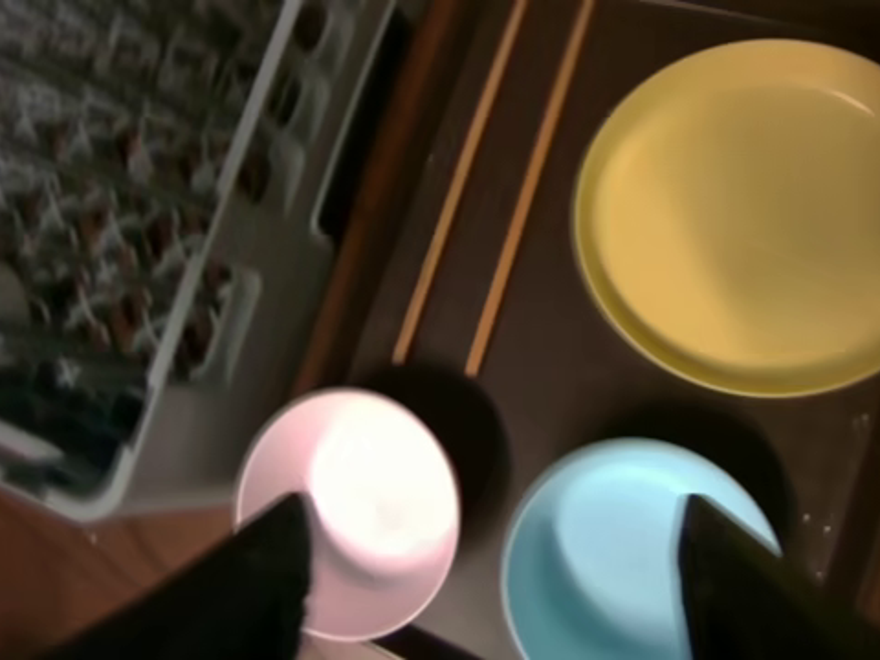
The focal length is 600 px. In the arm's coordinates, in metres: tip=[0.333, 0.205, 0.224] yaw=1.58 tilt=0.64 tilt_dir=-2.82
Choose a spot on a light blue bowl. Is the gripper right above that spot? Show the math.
Light blue bowl: pixel (589, 558)
Going straight down, the gripper lands at: (583, 471)
Gap right in the image ≈ 0.001 m
Gap up in the image ≈ -0.045 m
Image right, in the arm's axes = (cos(yaw), sin(yaw)) = (cos(1.58), sin(1.58)) = (-0.009, 1.000)
Image up, in the arm's axes = (-sin(yaw), cos(yaw)) = (-1.000, -0.009)
Move = gap right · image right + gap up · image up = 0.001 · (-0.009, 1.000) + (-0.045) · (-1.000, -0.009) = (0.045, 0.001) m
Target = tip + move = (0.333, 0.205) + (0.045, 0.001) = (0.378, 0.206) m
Length of the move = √(0.045² + 0.001²) = 0.045 m
Lined up (within 0.02 m)? 0.045 ≥ 0.02, so no
